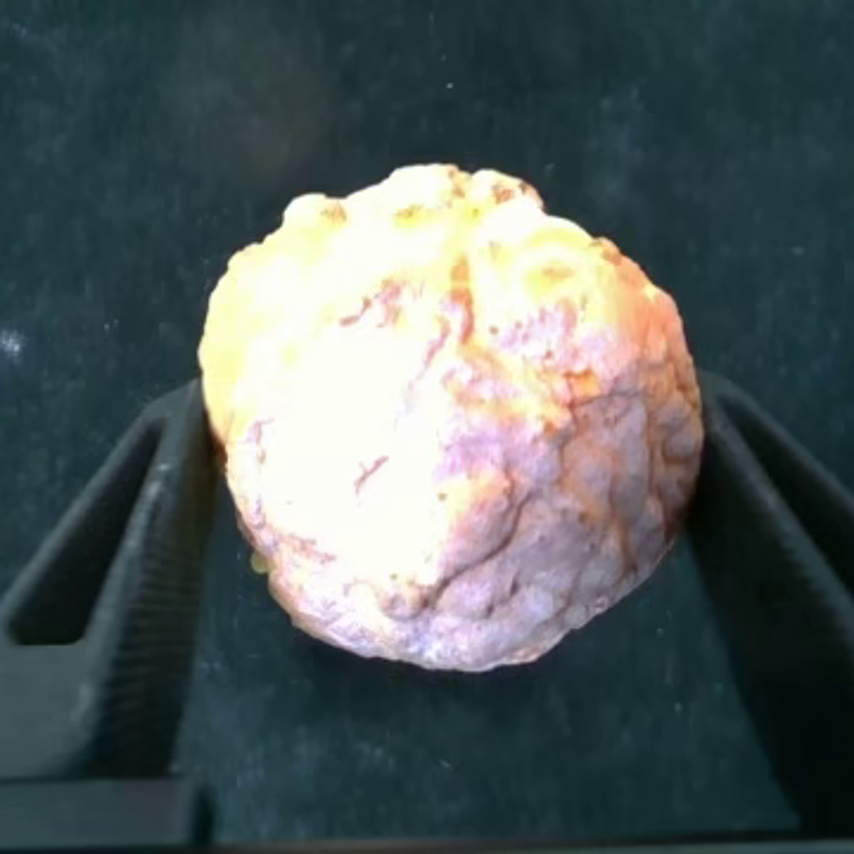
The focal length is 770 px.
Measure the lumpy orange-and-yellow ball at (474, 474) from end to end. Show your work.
Physical span ≈ 7.0 cm
Edge pixels: (389, 177), (527, 660)
Span in the image = √((527 − 389)² + (660 − 177)²) = 502 px
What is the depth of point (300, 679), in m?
0.146
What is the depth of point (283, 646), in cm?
14.6
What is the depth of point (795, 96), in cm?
16.7
